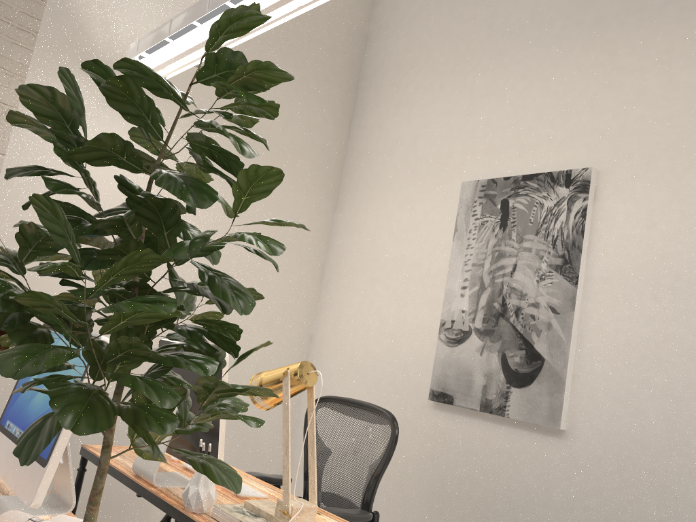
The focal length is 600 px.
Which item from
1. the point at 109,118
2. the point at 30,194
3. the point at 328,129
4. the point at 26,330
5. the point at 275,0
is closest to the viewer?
the point at 26,330

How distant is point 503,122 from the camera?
3.23 meters

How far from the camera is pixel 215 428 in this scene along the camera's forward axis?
2014 millimetres

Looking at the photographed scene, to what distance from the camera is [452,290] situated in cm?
316

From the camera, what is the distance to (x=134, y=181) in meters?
3.16

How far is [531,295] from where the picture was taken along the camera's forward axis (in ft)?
9.27

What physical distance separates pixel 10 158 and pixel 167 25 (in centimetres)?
98

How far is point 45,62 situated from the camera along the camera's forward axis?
2.86m

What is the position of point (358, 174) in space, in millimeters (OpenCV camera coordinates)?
(70, -639, 4011)

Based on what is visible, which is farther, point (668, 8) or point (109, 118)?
point (109, 118)

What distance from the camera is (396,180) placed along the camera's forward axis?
3732 millimetres

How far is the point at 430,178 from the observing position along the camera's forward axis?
3.53m

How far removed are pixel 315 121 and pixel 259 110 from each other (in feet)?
10.3

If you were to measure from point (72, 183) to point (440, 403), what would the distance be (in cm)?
214

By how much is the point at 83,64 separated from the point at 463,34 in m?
3.16

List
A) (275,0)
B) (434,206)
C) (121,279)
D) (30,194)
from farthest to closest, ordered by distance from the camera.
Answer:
(434,206), (30,194), (275,0), (121,279)

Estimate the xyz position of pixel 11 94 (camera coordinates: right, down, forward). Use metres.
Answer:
(-1.54, -0.81, 2.76)

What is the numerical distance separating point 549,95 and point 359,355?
1.78 m

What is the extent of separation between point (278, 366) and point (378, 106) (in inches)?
72.0

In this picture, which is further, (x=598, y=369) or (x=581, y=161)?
(x=581, y=161)

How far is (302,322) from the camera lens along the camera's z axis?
12.9 feet

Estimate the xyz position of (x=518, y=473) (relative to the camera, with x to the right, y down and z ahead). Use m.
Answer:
(0.77, 0.92, 2.72)

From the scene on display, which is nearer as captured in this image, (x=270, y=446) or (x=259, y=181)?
(x=259, y=181)
